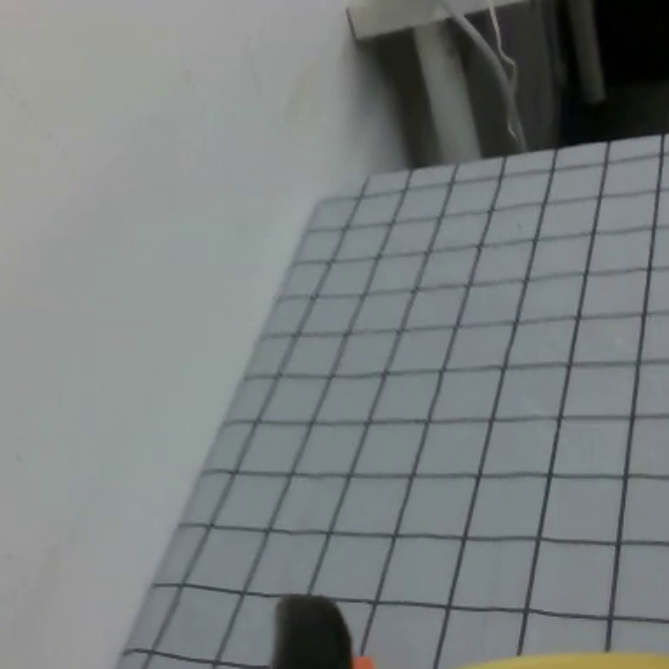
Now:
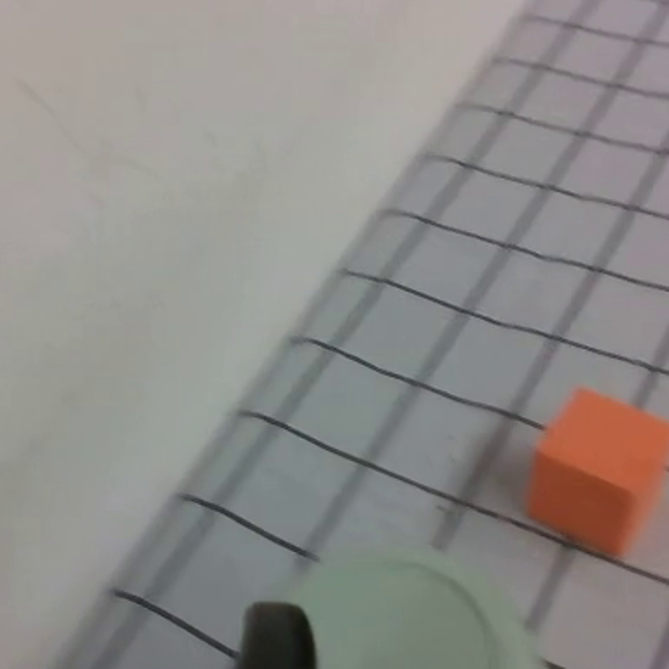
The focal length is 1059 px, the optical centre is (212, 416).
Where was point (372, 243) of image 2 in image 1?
[165, 550]
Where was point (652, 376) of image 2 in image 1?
[374, 608]
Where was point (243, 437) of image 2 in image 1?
out of view
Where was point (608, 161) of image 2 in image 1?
[324, 436]
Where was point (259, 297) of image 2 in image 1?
[74, 634]
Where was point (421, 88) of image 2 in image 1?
[167, 426]
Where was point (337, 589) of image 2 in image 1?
out of view
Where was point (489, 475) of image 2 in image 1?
out of view
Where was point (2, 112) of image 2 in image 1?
out of view
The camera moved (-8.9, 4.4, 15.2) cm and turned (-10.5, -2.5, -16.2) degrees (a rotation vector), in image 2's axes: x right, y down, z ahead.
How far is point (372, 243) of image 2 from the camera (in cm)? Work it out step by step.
Match in image 1: (165, 550)
Lens distortion: small
Without the rotation = (165, 550) rotated by (10.5, 2.5, 16.2) degrees = (203, 346)
Disparity in x = 203 − 372 = -169 px
Pixels from centre = 203 − 212 = -9 px
Depth = (focal length × move right − pixels from centre × move ahead) ÷ disparity = (1059 × (-8.9) − (-9) × 15.2) ÷ (-169) = (-9425.1 − (-136.8)) ÷ (-169) = -9288.3 ÷ (-169) = 55.0 cm
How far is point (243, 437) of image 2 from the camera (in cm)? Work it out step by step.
Match in image 1: out of view, so can't triangulate
Estimated depth ≈ 48.5 cm
